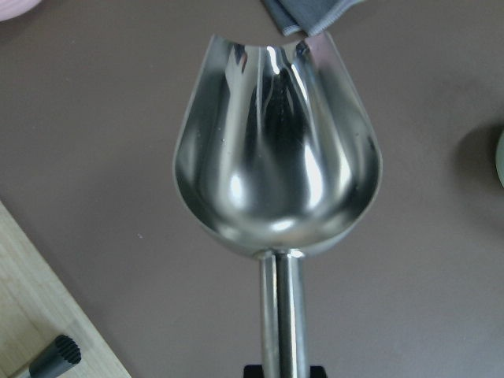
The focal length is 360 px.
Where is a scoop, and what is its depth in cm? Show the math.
Position in the image: (277, 164)
Edges: (207, 231), (379, 152)
Span in pixels = sqrt((379 - 207)^2 + (231 - 152)^2) = 189 px
Real span: about 8.2 cm
Depth = focal length * real span / span in pixels = 360 * 8.2 / 189 = 15.6 cm
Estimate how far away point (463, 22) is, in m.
0.438
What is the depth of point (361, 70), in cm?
42.2
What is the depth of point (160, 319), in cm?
37.7
